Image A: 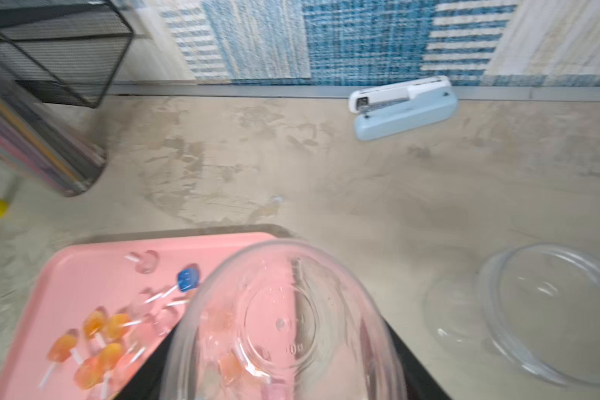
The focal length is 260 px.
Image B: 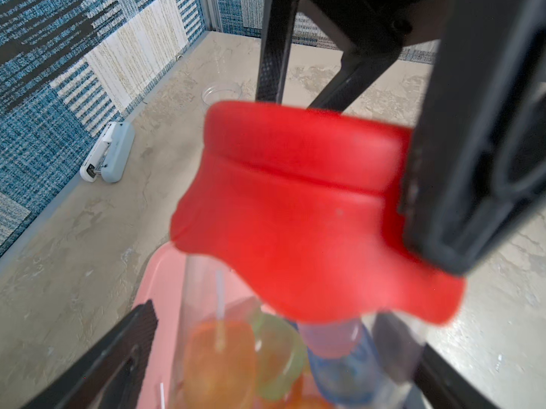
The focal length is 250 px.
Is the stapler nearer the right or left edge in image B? left
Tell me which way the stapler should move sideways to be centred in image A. left
